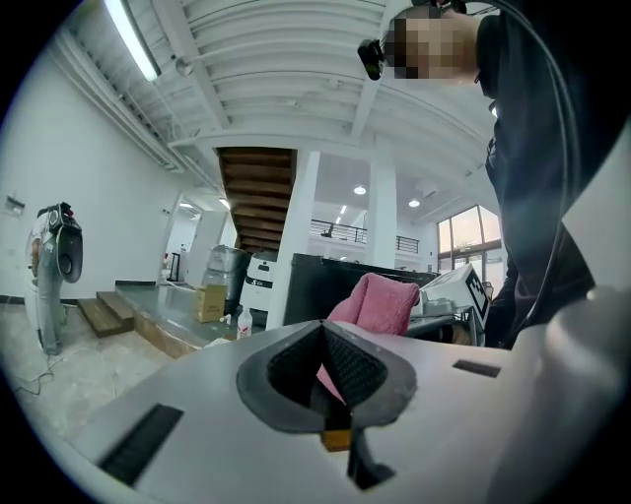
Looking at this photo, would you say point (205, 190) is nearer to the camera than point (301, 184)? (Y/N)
N.
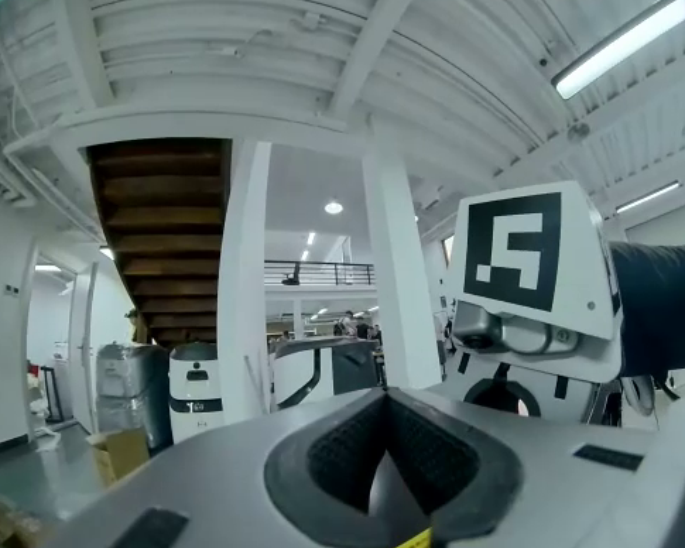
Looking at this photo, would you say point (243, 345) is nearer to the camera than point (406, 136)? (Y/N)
Y.
